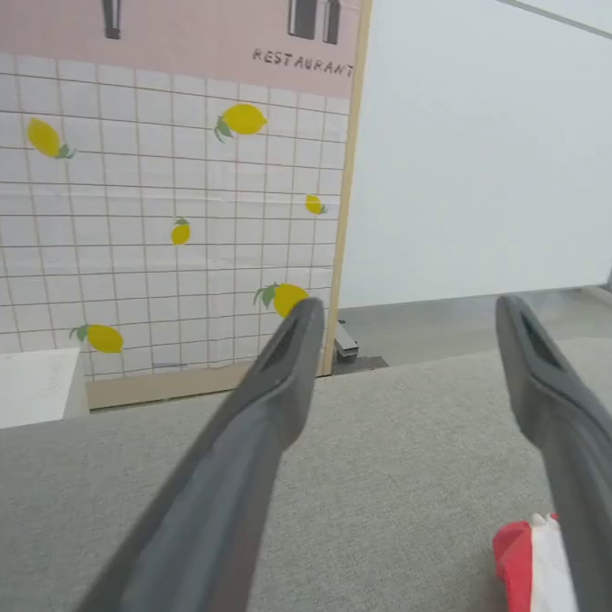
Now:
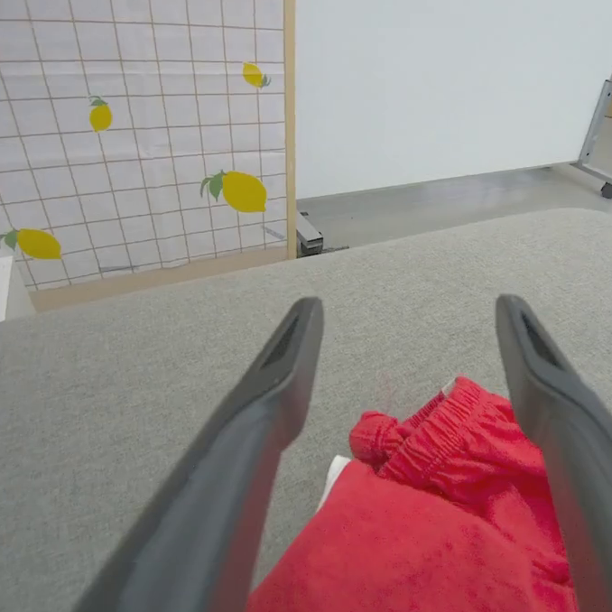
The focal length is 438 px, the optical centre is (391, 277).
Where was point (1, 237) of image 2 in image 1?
[74, 330]
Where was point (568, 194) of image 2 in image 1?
[598, 316]
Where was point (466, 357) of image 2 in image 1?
[494, 486]
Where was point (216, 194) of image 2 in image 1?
[267, 303]
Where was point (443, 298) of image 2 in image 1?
[474, 425]
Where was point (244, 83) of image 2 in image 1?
[305, 211]
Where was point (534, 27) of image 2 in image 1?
[562, 167]
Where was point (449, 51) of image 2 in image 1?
[484, 185]
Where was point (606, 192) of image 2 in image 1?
out of view
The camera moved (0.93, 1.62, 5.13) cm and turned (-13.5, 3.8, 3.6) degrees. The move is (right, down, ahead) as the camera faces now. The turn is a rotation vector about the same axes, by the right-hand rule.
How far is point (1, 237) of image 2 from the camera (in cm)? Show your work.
Match in image 1: (74, 330)
Lens distortion: too large to triangulate
Depth by eye ≈ 65.1 cm
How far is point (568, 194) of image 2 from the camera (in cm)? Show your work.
Match in image 1: (598, 316)
Lens distortion: small
Corrected for the turn = (598, 316) rotated by (13.5, -3.8, -3.6) degrees = (564, 201)
Shift in y = 201 - 194 = 7 px, too small to triangulate
Depth by eye ≈ 153.0 cm
